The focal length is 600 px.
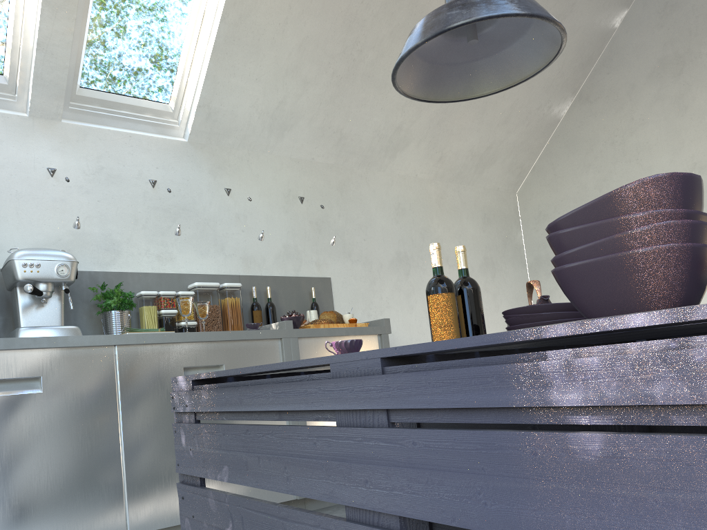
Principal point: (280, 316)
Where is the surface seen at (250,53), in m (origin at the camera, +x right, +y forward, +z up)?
(-0.16, 3.75, 1.63)

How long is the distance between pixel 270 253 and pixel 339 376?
3207 millimetres

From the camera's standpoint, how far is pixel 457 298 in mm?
1917

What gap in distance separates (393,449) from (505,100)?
4.85 meters

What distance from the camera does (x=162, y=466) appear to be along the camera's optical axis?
2974 mm

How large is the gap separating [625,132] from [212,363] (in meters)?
4.08

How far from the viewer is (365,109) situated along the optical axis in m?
4.41

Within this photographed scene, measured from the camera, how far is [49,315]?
3093 millimetres

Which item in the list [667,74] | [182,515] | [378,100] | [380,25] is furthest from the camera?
[667,74]

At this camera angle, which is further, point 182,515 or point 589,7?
point 589,7

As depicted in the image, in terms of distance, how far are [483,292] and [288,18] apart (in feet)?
9.47

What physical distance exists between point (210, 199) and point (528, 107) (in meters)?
3.02

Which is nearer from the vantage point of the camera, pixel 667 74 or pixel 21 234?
pixel 21 234

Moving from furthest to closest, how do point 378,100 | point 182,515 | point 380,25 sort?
1. point 378,100
2. point 380,25
3. point 182,515

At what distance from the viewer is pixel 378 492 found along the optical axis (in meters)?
0.92

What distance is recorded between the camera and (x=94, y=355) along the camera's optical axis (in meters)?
2.87

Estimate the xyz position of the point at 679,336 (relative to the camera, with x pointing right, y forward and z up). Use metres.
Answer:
(0.88, 1.32, -0.04)

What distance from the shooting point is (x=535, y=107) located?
204 inches

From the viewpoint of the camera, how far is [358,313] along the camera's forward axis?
14.9 ft

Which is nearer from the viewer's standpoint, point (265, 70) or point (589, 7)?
point (265, 70)

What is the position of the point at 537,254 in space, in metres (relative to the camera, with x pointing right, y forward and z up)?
(2.43, 5.67, 0.58)

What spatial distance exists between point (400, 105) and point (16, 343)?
3277 mm

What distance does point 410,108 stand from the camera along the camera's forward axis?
4.59 m
